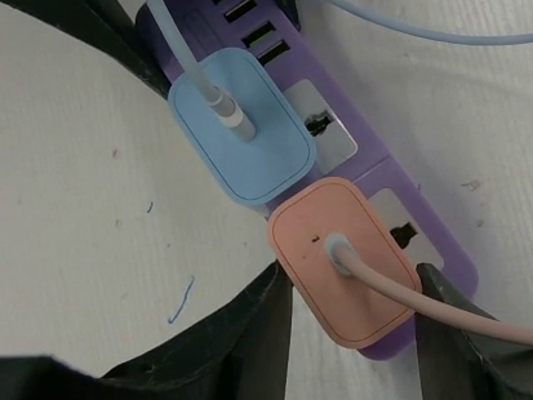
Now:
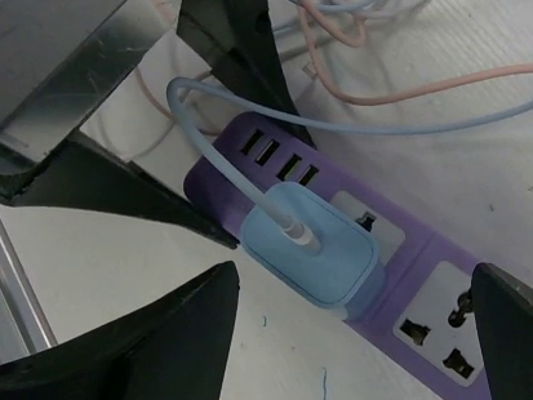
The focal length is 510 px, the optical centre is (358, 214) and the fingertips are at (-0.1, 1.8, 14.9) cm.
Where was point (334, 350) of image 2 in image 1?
[212, 262]
